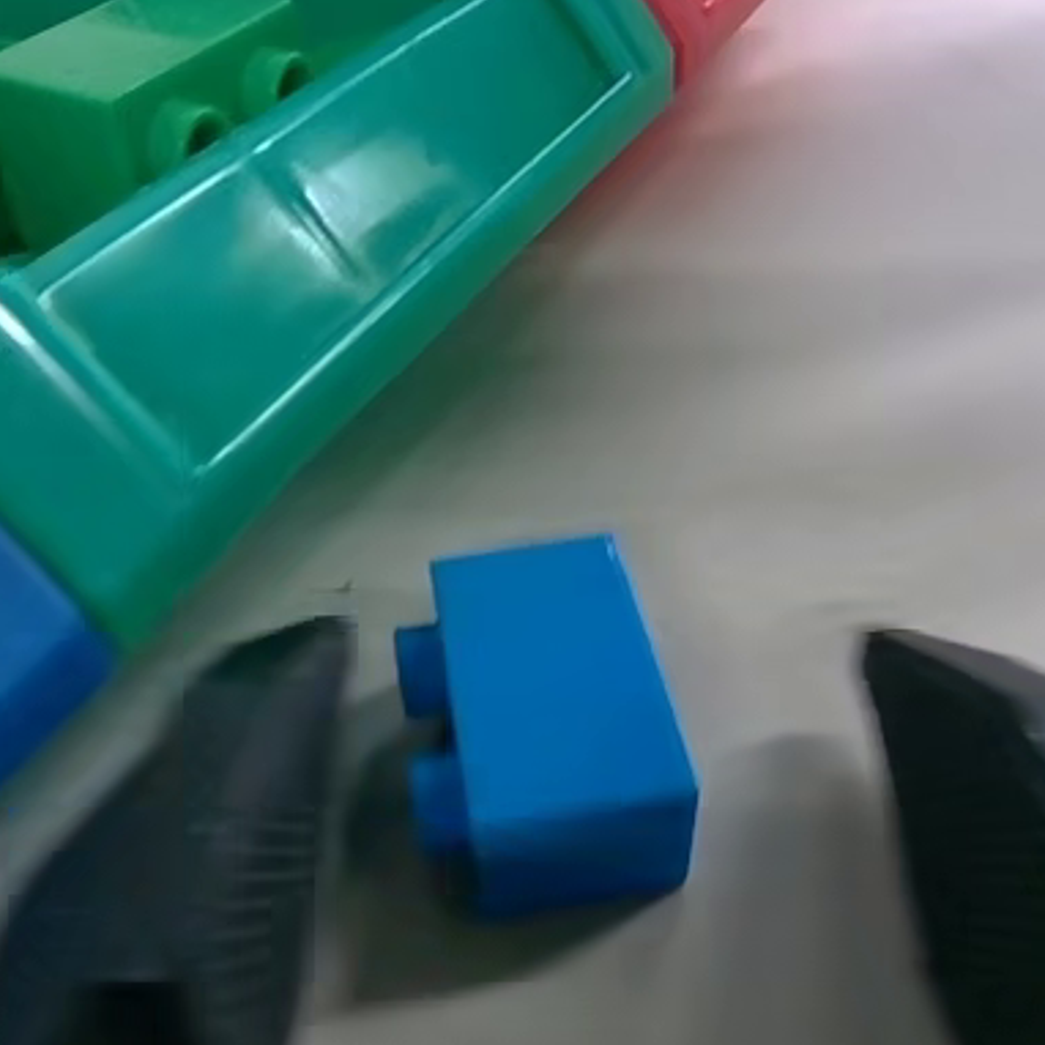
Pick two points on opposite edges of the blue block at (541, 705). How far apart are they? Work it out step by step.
True span ≈ 3.5 cm
Edge pixels: (518, 547), (571, 904)
Apparent span = sqrt((571 - 518)^2 + (904 - 547)^2) = 361 px
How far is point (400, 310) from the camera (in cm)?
10.4
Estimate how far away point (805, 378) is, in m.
0.148
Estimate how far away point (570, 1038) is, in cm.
8.9
